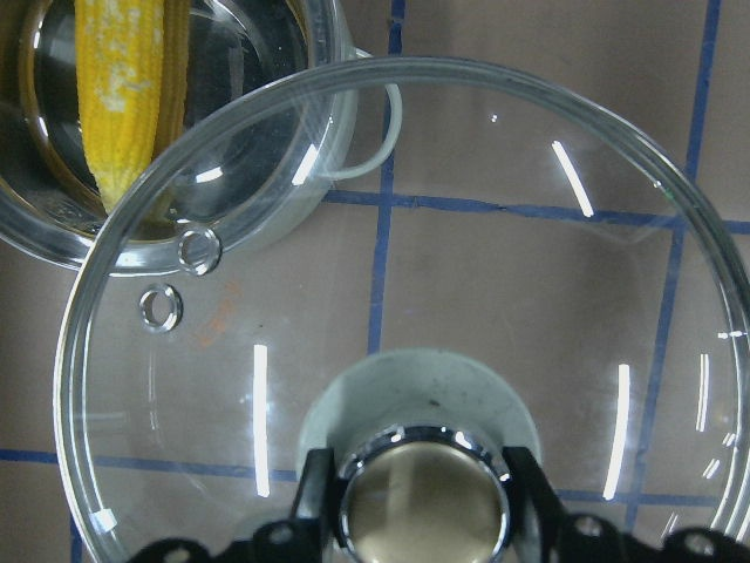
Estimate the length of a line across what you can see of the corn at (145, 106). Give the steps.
True size: about 6.3 cm
Edge pixels: (79, 106), (182, 106)
Apparent size = 182 - 79 = 103 px
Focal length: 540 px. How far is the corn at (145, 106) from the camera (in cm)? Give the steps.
Depth = focal length * true size / apparent size = 540 * 6.3 / 103 = 33.0 cm
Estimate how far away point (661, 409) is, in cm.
44.4
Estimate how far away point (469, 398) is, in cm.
14.9
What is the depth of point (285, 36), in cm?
36.0
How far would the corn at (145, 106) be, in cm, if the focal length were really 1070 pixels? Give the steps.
Depth = focal length * true size / apparent size = 1070 * 6.3 / 103 = 65.4 cm
